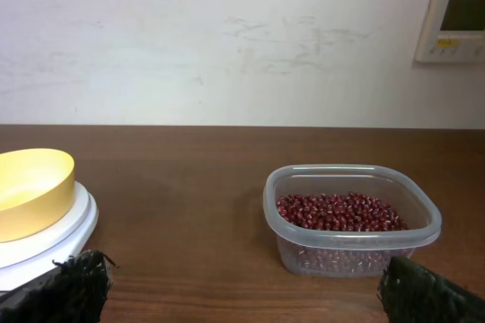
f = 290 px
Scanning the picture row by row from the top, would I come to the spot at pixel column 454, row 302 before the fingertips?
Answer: No.
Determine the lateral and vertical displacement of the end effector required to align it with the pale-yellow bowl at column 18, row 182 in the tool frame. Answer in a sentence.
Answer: The gripper should go 11 in to the left and 4 in down.
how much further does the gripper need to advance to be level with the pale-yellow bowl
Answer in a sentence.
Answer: The forward offset of the pale-yellow bowl from the gripper's fingertips along the gripper's pointing direction is 9 in.
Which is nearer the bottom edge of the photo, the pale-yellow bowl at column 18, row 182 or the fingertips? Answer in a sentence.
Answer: The fingertips are nearer the bottom of the photo than the pale-yellow bowl at column 18, row 182.
